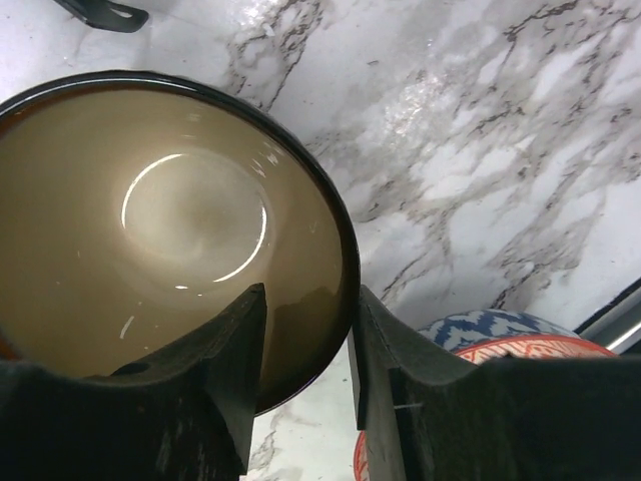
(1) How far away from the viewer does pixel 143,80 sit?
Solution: 9.4 centimeters
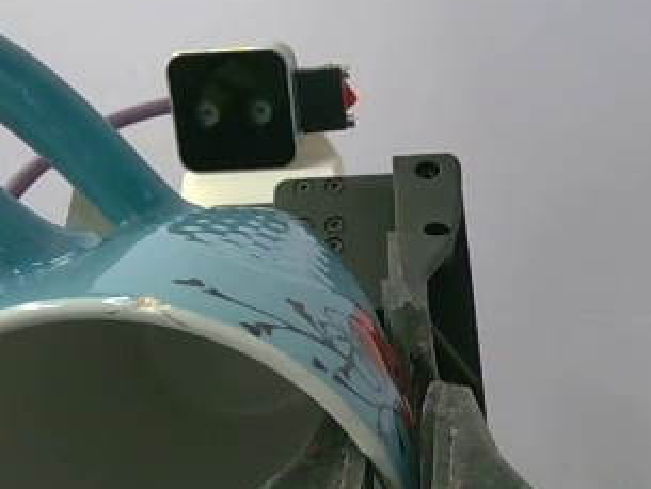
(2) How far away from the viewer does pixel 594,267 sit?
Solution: 62.4 centimeters
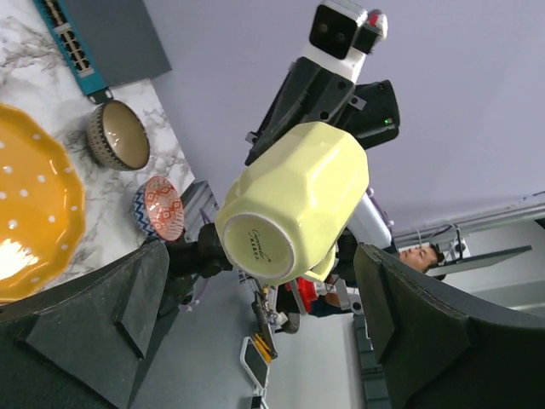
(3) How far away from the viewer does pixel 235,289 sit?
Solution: 93.8 centimeters
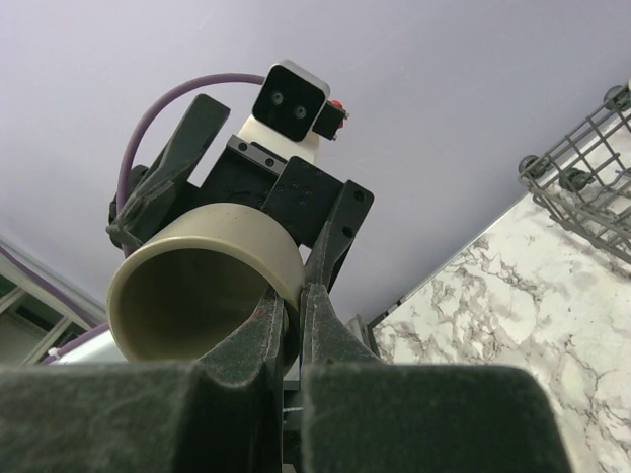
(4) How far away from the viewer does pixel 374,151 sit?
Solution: 62.5 centimeters
